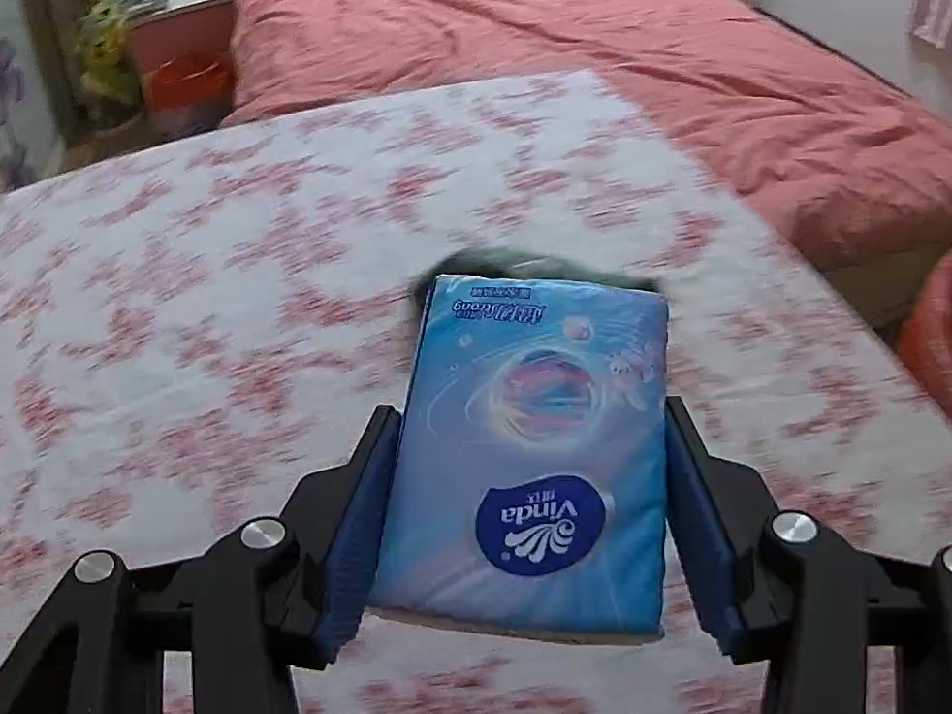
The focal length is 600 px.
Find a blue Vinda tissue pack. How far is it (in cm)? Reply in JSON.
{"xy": [525, 500], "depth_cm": 9.7}
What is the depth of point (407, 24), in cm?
130.3
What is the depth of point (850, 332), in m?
0.286
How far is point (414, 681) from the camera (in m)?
0.159
